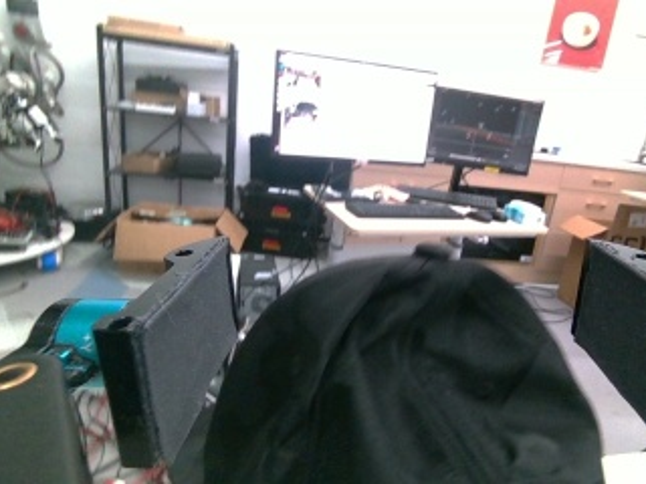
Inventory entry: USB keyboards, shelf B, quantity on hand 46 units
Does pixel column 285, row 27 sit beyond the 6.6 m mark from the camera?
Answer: No.
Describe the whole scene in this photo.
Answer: A black cap fills the foreground between two dark gripper jaws in what looks like a workshop or lab. Behind it are a desk with two monitors and keyboards, a metal shelving unit and some cardboard boxes. A red picture hangs on the white wall at the upper right.
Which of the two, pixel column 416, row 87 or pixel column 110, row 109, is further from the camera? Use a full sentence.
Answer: In terms of distance to the camera, between pixel column 416, row 87 and pixel column 110, row 109 the larger belongs to pixel column 110, row 109.
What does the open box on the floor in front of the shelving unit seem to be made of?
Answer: Cardboard
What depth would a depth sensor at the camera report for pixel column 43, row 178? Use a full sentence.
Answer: The estimated depth of pixel column 43, row 178 from the camera is 2.86 m.
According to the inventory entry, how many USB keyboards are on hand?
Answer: 46 units
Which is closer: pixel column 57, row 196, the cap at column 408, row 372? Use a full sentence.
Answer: Of the two, pixel column 57, row 196 and the cap at column 408, row 372, the one nearest the camera is the cap at column 408, row 372.
